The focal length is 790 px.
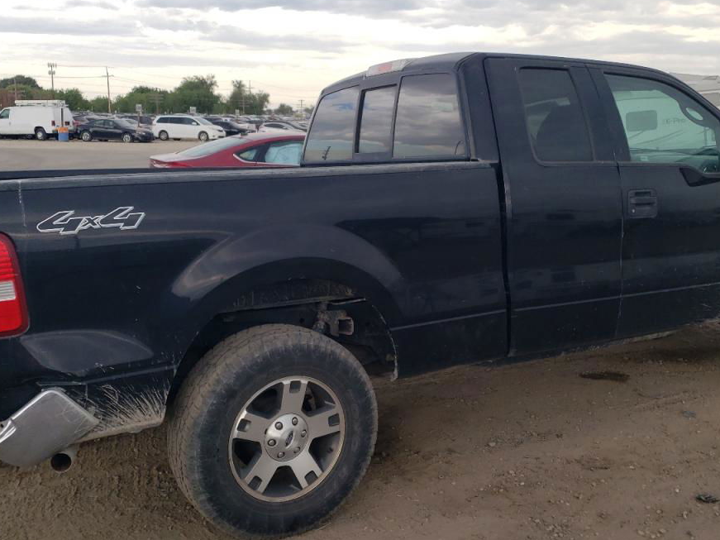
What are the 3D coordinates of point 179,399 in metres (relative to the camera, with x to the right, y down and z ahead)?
(-0.73, 0.52, 3.23)

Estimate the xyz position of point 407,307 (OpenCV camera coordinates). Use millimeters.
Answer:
(214, 165, 3533)

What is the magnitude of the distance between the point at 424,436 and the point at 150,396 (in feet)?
5.88

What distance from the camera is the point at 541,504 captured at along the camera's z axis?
11.7ft

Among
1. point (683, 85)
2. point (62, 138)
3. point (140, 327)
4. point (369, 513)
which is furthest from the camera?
point (62, 138)

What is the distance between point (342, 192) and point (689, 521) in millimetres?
2057

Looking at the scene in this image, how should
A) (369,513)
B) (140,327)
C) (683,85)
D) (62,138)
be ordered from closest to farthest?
(140,327)
(369,513)
(683,85)
(62,138)

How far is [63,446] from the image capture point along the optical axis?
2958 millimetres

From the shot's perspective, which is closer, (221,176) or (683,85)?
(221,176)

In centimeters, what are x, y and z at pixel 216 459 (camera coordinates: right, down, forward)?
(-56, 74, 311)

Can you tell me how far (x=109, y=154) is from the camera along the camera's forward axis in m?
32.8

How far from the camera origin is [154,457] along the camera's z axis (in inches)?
163

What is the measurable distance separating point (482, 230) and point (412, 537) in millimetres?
1394

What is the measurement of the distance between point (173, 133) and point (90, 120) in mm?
6439

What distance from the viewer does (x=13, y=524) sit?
3.48m

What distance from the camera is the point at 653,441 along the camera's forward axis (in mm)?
4240

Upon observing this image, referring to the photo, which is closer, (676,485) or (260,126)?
(676,485)

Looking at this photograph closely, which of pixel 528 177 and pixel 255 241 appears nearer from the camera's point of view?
pixel 255 241

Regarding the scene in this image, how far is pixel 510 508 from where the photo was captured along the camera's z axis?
3541mm

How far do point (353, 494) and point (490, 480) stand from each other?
67cm

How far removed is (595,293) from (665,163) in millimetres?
881

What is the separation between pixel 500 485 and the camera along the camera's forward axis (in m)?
3.76

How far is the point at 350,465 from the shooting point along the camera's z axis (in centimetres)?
343
